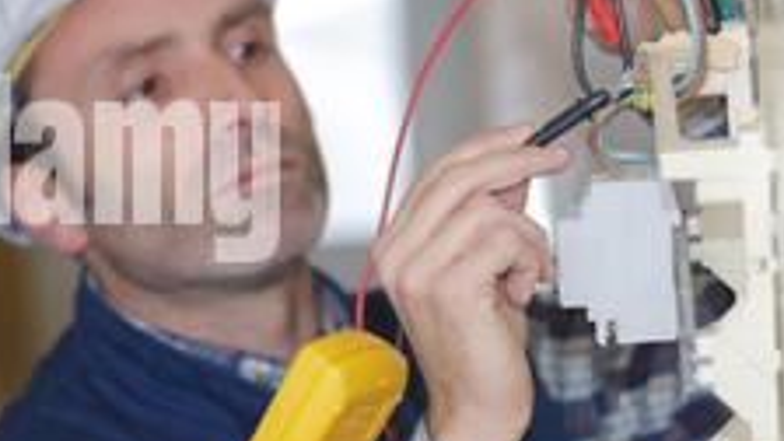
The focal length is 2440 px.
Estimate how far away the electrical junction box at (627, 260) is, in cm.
142.4
